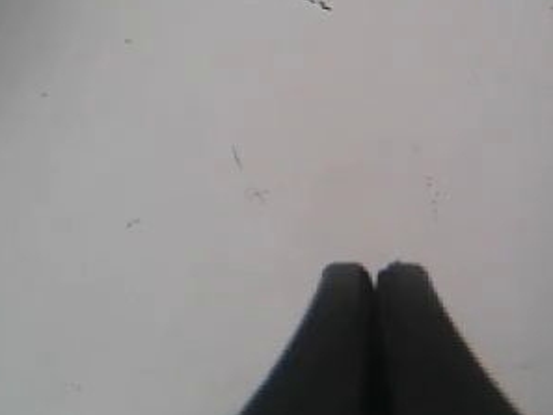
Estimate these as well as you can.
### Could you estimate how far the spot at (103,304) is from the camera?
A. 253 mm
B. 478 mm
A. 253 mm

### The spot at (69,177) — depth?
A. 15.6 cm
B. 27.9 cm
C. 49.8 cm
B. 27.9 cm

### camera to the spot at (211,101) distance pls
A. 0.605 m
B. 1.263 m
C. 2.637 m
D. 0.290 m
D. 0.290 m

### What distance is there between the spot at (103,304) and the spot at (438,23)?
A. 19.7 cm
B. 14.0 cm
B. 14.0 cm

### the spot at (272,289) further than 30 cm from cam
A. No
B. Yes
A. No

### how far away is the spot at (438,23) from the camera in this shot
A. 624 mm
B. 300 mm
B. 300 mm

